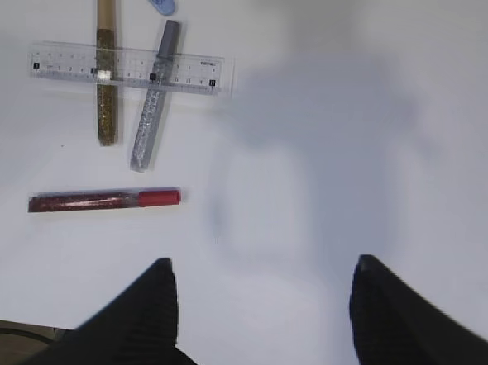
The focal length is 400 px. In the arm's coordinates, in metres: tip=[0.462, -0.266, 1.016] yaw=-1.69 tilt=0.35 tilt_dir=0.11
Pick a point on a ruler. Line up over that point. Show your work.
Ruler: at (125, 68)
Going straight down, the gripper lands at: (279, 189)
Error right in the image ~ -0.133 m
Error up in the image ~ 0.104 m
Image right, in the arm's axes = (cos(yaw), sin(yaw)) = (cos(-1.69), sin(-1.69)) = (-0.119, -0.993)
Image up, in the arm's axes = (-sin(yaw), cos(yaw)) = (0.993, -0.119)
Move = error right * image right + error up * image up = -0.133 * (-0.119, -0.993) + 0.104 * (0.993, -0.119) = (0.119, 0.120) m
Goal = tip + move = (0.462, -0.266) + (0.119, 0.120) = (0.581, -0.146) m
Length of the move = sqrt(0.119**2 + 0.120**2) = 0.169 m
Lined up already (within 0.02 m)? 0.169 >= 0.02, so no
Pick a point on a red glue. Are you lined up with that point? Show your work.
Red glue: at (103, 201)
Going straight down, the gripper lands at: (279, 189)
Error right in the image ~ -0.150 m
Error up in the image ~ -0.010 m
Image right, in the arm's axes = (cos(yaw), sin(yaw)) = (cos(-1.69), sin(-1.69)) = (-0.119, -0.993)
Image up, in the arm's axes = (-sin(yaw), cos(yaw)) = (0.993, -0.119)
Move = error right * image right + error up * image up = -0.150 * (-0.119, -0.993) + (-0.010) * (0.993, -0.119) = (0.008, 0.150) m
Goal = tip + move = (0.462, -0.266) + (0.008, 0.150) = (0.470, -0.116) m
Length of the move = sqrt(0.008**2 + 0.150**2) = 0.150 m
Lined up (within 0.02 m)? 0.150 >= 0.02, so no
